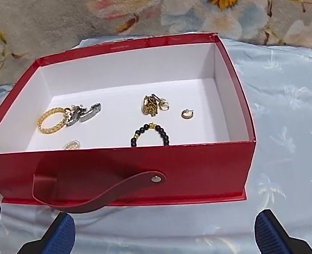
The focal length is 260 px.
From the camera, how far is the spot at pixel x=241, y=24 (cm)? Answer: Approx. 48.1 centimetres
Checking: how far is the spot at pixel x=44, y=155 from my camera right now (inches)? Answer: Approx. 9.5 inches
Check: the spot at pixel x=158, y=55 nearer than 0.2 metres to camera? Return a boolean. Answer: False
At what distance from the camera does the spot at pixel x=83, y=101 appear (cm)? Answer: Approx. 45.3 centimetres
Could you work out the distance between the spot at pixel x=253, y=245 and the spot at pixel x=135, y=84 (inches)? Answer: Approx. 13.4 inches
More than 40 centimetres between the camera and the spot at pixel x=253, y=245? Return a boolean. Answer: False
